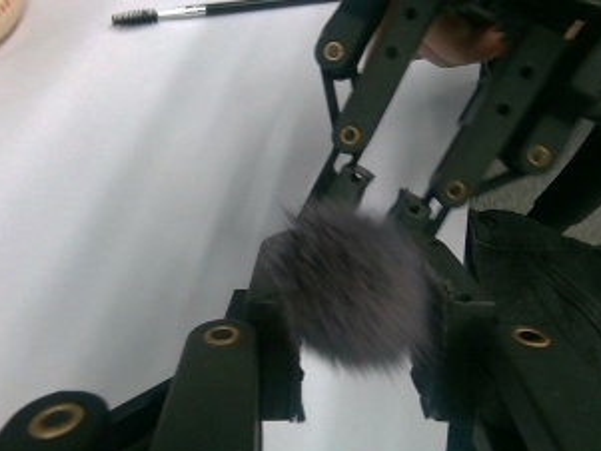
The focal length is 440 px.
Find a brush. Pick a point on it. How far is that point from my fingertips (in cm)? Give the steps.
Where the fingertips would meet: at (348, 268), depth ≈ 11.4 cm
Brush: at (344, 264), depth ≈ 8.0 cm
Ahead = object depth - fingertip depth = 8.0 - 11.4 = -3.4 cm
Right of the fingertips ≈ -0.4 cm
Down from the fingertips ≈ -0.3 cm
Straight-line distance = √(ahead² + right² + down²) = √((-3.4)² + (-0.4)² + (-0.3)²) = 3.4 cm
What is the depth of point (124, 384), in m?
0.185
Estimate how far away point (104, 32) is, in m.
0.253
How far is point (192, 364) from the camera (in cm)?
6.5
